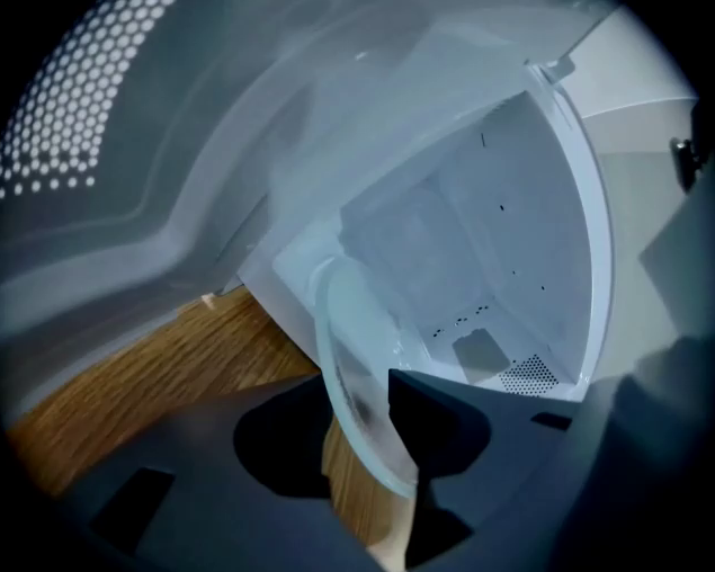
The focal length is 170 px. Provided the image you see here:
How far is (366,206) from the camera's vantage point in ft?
0.815

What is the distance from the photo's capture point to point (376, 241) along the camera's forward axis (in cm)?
30.6

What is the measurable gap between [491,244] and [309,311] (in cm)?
28.1

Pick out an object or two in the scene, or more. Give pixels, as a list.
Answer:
- turntable plate (351, 371)

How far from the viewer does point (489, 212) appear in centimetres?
18.2

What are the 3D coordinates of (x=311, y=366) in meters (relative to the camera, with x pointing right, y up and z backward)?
(-0.038, -0.067, -0.131)

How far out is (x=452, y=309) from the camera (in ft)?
1.093

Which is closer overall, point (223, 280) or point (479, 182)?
point (223, 280)

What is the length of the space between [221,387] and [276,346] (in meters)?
0.048

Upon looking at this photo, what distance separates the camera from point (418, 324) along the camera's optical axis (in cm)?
36.2

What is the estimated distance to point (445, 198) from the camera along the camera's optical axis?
252mm

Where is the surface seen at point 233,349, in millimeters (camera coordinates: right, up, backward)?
(-75, -39, -86)

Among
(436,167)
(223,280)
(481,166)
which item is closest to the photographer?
(223,280)

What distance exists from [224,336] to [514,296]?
0.365 meters

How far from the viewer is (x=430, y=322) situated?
1.162 ft

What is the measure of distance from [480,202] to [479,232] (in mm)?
67

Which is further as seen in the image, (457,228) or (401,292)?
(401,292)

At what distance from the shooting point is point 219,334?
0.083 meters
